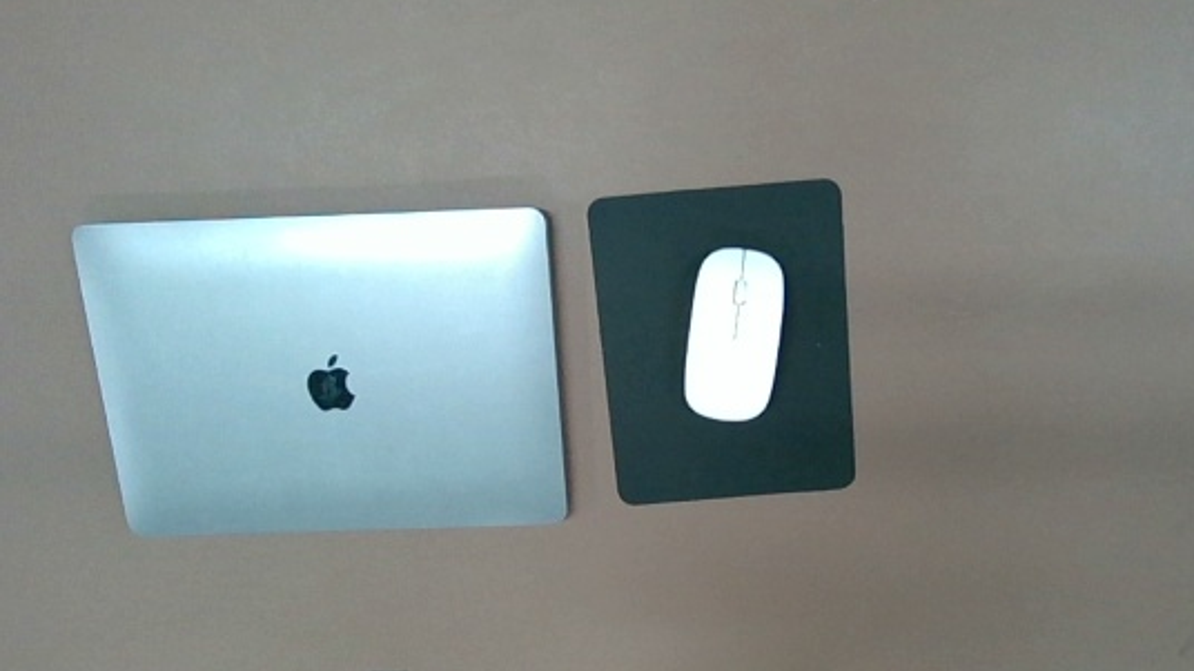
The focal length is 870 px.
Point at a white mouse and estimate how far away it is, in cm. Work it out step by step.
Pixel: (736, 324)
Edge pixels: (723, 421), (744, 250)
Span in pixels = √((744 - 723)² + (421 - 250)²) = 172 px
True span ≈ 11.0 cm
Depth = focal length × true span / span in pixels = 870 × 11.0 / 172 = 55.6 cm
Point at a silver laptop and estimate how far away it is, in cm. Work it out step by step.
Pixel: (328, 373)
Edge pixels: (101, 382), (556, 364)
Span in pixels = √((556 - 101)² + (382 - 364)²) = 455 px
True span ≈ 30.4 cm
Depth = focal length × true span / span in pixels = 870 × 30.4 / 455 = 58.1 cm
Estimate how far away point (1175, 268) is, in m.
0.571
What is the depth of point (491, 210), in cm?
54.9
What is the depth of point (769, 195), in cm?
55.7
